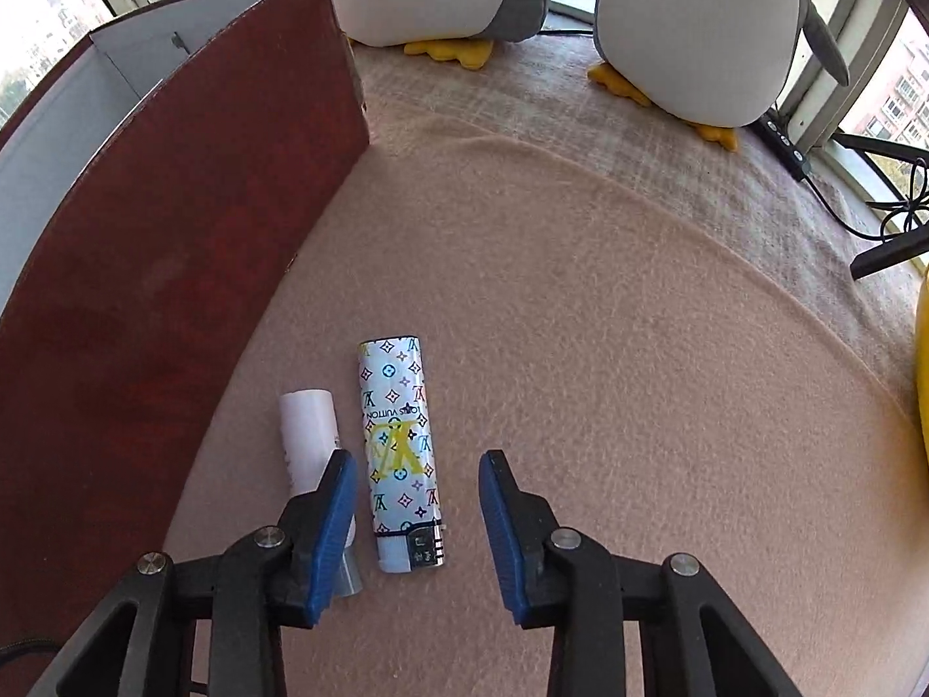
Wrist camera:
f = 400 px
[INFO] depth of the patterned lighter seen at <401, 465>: 13.0 cm
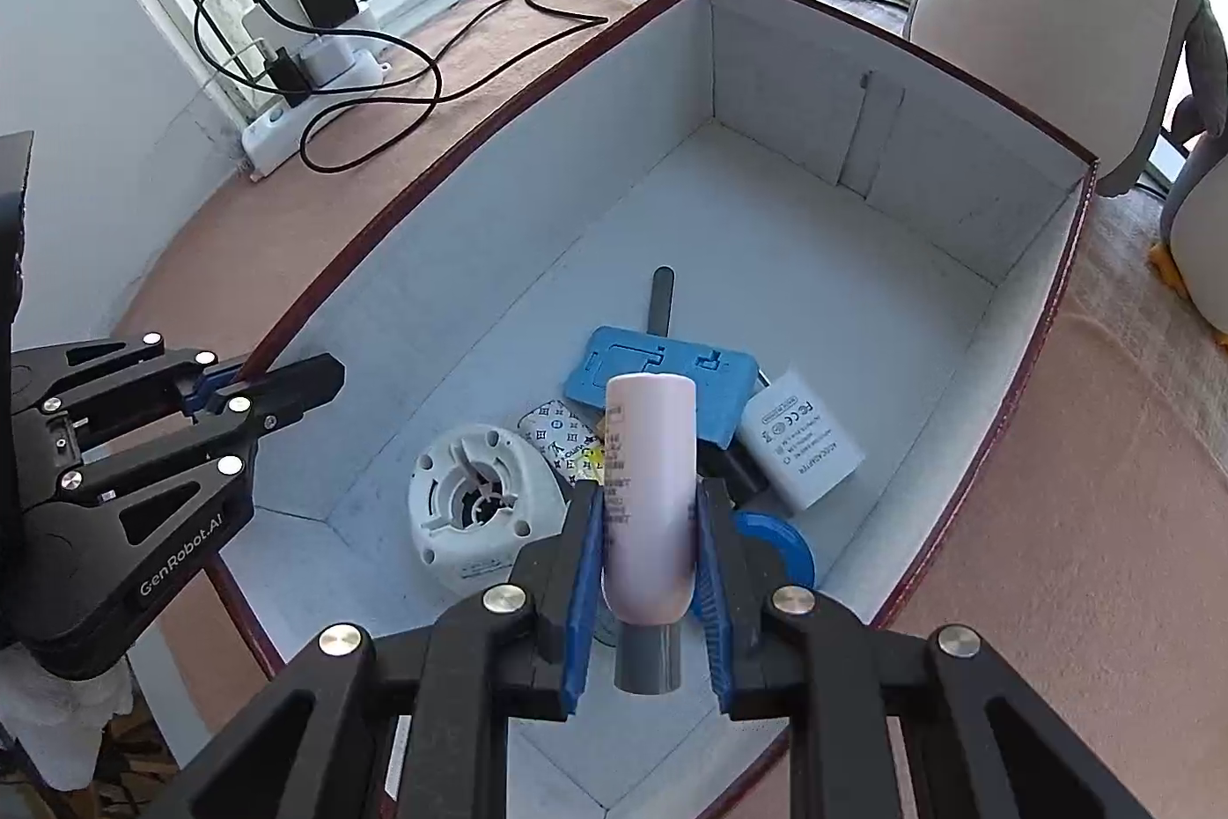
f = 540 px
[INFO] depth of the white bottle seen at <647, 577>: 10.5 cm
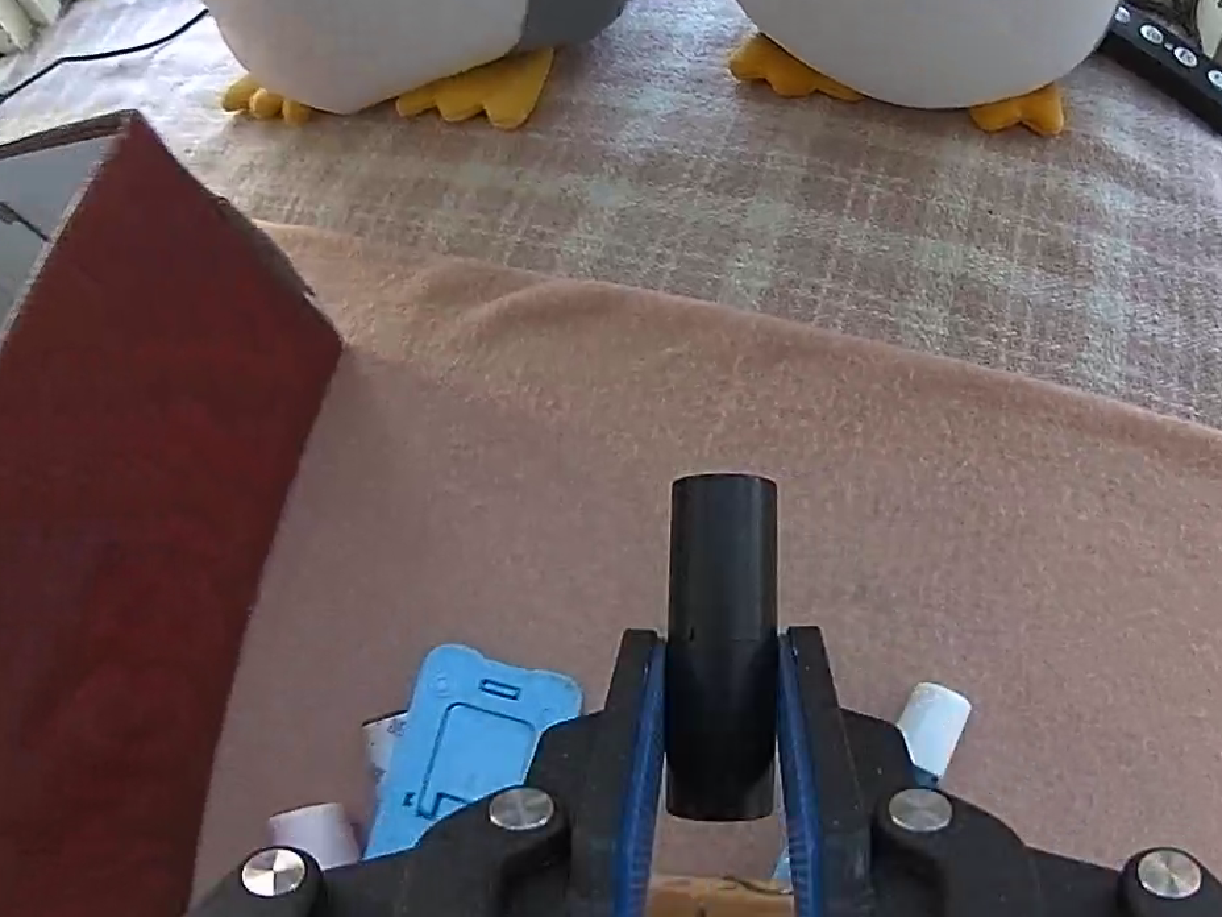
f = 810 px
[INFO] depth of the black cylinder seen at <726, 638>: 11.5 cm
